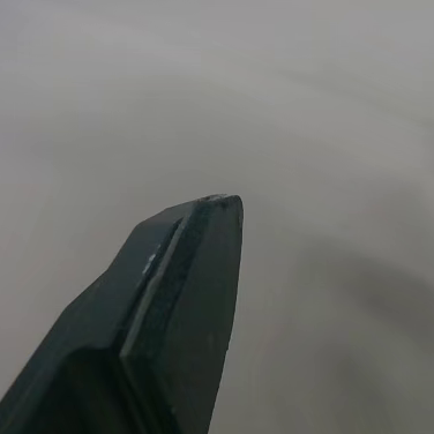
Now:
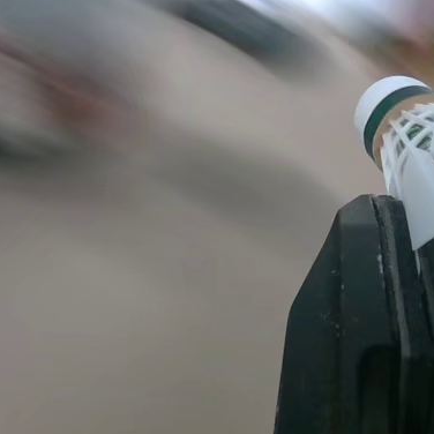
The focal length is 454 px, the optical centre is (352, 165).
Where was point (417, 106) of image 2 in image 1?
moved
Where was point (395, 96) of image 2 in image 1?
moved
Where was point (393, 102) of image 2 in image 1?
moved
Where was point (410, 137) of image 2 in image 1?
moved
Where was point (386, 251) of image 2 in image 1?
on the gripper
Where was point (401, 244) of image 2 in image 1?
on the gripper
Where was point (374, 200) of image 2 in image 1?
on the gripper
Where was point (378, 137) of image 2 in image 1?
moved
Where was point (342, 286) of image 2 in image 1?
on the gripper
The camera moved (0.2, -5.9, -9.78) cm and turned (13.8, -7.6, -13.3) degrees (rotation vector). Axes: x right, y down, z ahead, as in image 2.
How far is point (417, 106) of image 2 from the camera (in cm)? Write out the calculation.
Match in image 1: it moved, so can't triangulate
Depth: about 11.7 cm
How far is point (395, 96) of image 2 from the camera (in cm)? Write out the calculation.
Match in image 1: it moved, so can't triangulate
Depth: about 12.2 cm
